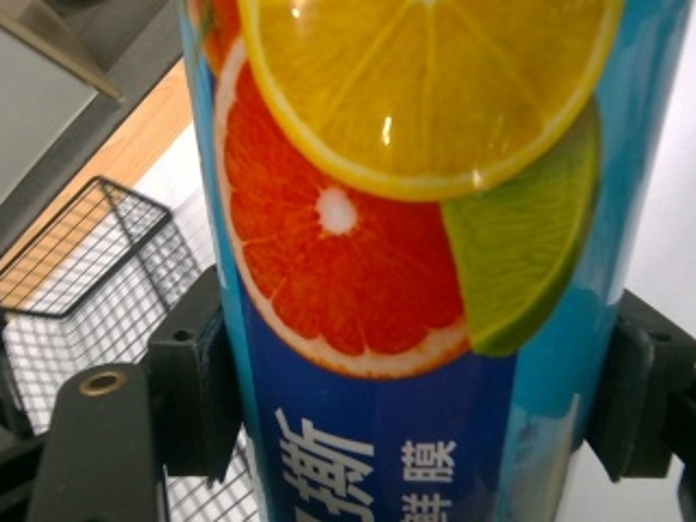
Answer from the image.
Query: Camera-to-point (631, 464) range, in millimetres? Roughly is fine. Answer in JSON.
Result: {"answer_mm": 73}
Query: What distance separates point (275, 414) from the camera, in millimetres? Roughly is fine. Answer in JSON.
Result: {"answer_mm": 67}
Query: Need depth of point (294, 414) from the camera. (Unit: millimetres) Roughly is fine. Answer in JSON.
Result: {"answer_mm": 65}
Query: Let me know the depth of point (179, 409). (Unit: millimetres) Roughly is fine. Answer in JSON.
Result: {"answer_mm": 72}
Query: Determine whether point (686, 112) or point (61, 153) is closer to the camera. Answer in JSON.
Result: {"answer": "point (686, 112)"}
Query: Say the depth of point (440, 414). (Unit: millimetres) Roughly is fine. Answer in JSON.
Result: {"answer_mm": 60}
